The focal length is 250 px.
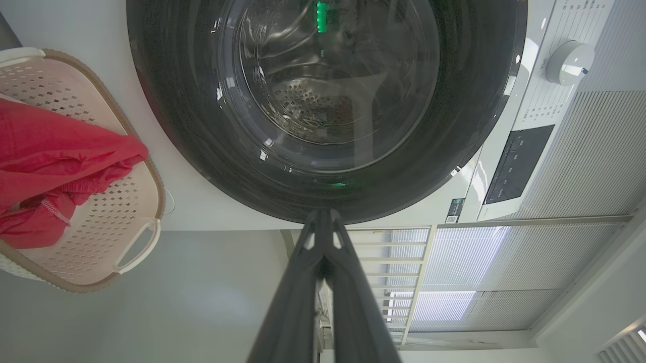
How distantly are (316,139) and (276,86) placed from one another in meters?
0.108

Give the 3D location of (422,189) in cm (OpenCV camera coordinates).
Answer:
(15.8, 2.2, 39.2)

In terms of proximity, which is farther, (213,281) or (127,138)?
(213,281)

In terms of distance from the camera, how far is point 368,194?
16.13 inches

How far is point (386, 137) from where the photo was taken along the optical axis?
0.402 metres

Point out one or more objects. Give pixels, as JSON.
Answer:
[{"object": "dial", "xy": [567, 63]}]

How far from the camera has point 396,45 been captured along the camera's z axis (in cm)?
34.4

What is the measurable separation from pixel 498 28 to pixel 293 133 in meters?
0.310

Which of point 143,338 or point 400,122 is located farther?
point 143,338

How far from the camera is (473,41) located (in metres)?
0.284

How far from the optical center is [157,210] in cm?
43.5

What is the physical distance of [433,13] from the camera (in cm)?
30.1

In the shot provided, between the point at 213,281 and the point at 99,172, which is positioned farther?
the point at 213,281

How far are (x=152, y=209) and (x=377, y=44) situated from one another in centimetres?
46.5

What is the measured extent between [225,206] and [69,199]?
0.766 ft

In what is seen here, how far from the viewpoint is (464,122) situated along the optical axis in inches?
13.24

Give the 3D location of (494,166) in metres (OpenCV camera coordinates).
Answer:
(0.296, -0.016, 0.420)

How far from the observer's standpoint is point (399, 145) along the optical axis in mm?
388
